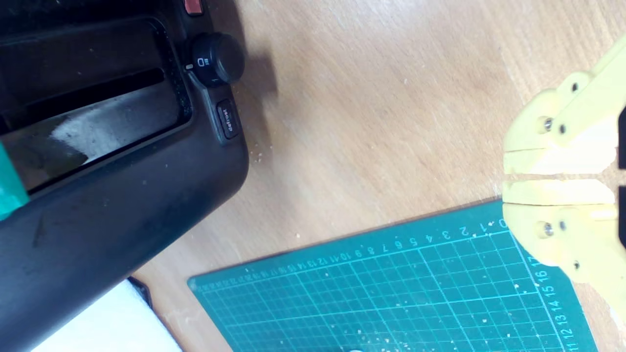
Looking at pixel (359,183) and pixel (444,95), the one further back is pixel (359,183).
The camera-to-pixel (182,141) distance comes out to 255 millimeters.
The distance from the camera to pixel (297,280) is 411 millimeters.
